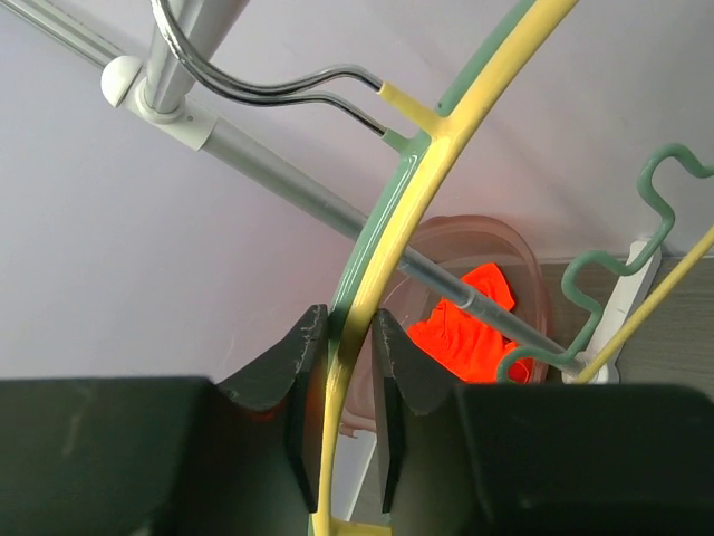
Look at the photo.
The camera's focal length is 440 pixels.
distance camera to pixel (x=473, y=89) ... 0.110 m.
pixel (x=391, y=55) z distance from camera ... 0.433 m.
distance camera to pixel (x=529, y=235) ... 0.651 m.
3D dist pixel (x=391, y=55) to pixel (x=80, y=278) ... 0.510 m.
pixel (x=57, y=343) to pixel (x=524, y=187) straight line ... 0.655 m.
